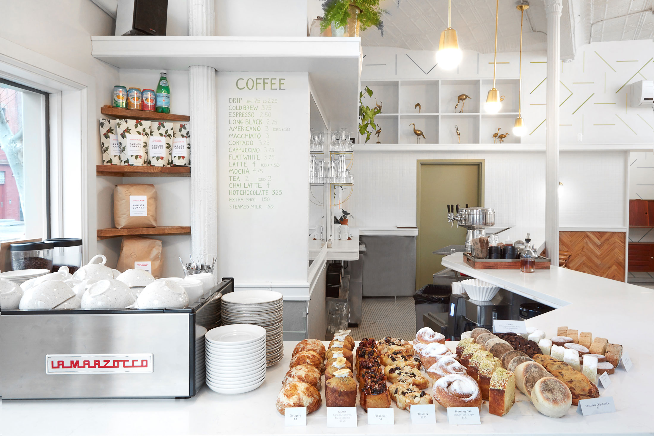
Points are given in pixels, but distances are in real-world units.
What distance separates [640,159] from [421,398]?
26.8ft

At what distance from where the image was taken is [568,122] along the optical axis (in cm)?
643

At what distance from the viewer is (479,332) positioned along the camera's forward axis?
1354 millimetres

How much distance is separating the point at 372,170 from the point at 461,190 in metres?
1.51

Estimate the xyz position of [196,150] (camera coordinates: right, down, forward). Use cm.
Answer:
(-84, -44, 255)

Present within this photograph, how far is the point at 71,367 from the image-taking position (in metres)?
1.02

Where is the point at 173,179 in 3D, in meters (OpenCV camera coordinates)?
(-1.05, -0.26, 2.71)

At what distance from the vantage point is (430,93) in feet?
21.4

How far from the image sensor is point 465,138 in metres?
6.48

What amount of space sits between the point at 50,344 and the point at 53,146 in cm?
175

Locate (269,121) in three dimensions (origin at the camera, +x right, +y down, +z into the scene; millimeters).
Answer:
(-383, -638, 2627)

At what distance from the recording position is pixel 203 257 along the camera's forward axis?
2574mm

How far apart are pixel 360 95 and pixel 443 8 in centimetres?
153

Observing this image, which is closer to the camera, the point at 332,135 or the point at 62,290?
the point at 62,290

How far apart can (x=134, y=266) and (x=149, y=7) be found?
1.61 m

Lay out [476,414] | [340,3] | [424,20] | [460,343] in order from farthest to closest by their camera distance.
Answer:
[424,20], [340,3], [460,343], [476,414]

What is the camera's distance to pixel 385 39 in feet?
20.1

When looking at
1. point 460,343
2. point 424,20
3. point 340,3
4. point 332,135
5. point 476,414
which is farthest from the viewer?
point 424,20

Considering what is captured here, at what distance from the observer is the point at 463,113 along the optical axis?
6312 mm

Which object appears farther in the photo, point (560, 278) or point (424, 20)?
point (424, 20)

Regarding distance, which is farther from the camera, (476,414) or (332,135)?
(332,135)

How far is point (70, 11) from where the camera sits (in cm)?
221

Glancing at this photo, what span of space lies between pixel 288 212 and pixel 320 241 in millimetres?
1755
